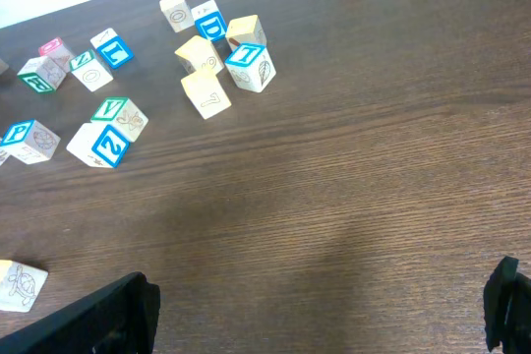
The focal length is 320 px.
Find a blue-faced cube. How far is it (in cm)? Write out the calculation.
Pixel: (107, 42)
Edge pixels: (101, 56), (122, 40)
Size in pixels = √((122 - 101)² + (56 - 40)²) = 26 px
Actual size ≈ 3.2 cm
Depth = focal length × actual size / size in pixels = 320 × 3.2 / 26 = 39.4 cm
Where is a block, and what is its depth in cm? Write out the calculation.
Pixel: (250, 64)
Edge pixels: (240, 45), (262, 90)
Size in pixels = √((262 - 240)² + (90 - 45)²) = 50 px
Actual size ≈ 4.6 cm
Depth = focal length × actual size / size in pixels = 320 × 4.6 / 50 = 29.4 cm
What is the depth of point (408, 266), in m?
0.187
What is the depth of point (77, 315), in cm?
6.4
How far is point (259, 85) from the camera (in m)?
0.299
